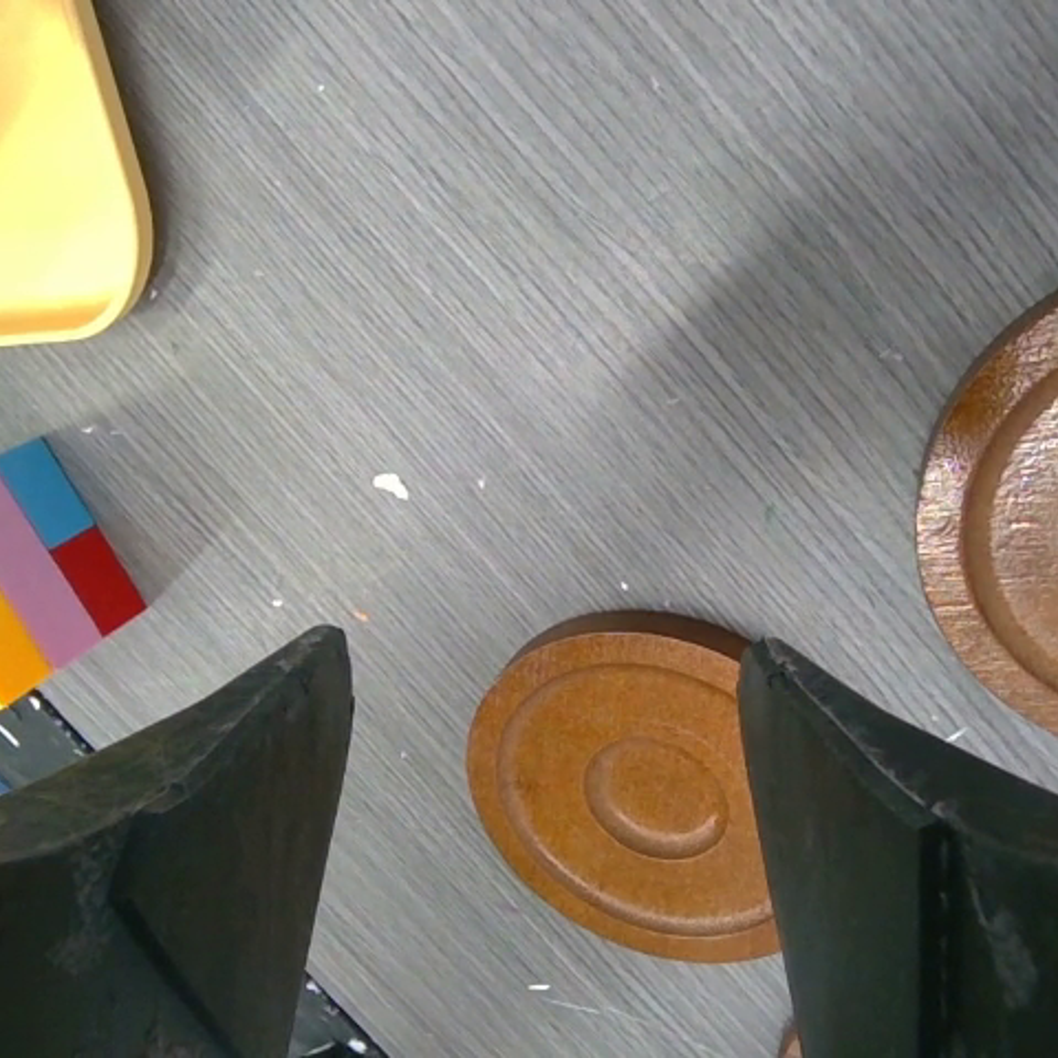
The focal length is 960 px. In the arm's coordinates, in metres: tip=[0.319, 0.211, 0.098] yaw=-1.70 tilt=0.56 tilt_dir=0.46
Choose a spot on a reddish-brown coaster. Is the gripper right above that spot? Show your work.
Reddish-brown coaster: pixel (609, 776)
Going straight down, the gripper lands at: (670, 474)
Gap right in the image ~ -0.013 m
Gap up in the image ~ -0.089 m
Image right, in the arm's axes = (cos(yaw), sin(yaw)) = (cos(-1.70), sin(-1.70)) = (-0.129, -0.992)
Image up, in the arm's axes = (-sin(yaw), cos(yaw)) = (0.992, -0.129)
Move = gap right * image right + gap up * image up = -0.013 * (-0.129, -0.992) + (-0.089) * (0.992, -0.129) = (-0.087, 0.024) m
New position = tip + move = (0.319, 0.211) + (-0.087, 0.024) = (0.232, 0.235) m
Distance to move = sqrt((-0.087)**2 + 0.024**2) = 0.090 m
Lined up (within 0.02 m)? 0.090 >= 0.02, so no
